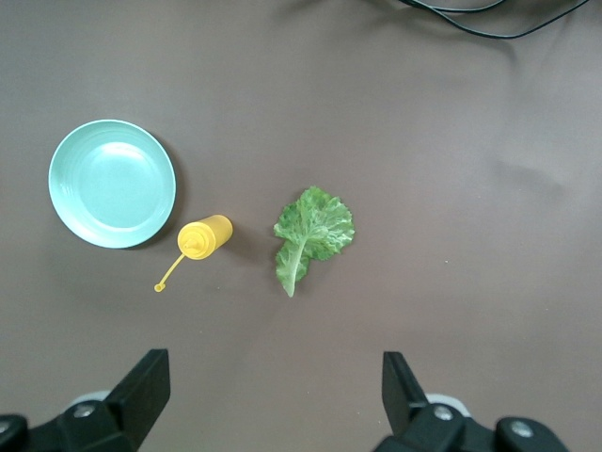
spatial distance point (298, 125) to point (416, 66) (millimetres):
206
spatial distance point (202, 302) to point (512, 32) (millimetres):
656
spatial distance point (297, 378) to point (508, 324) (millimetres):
370
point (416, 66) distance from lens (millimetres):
567
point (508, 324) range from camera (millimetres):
613
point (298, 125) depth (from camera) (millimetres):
578
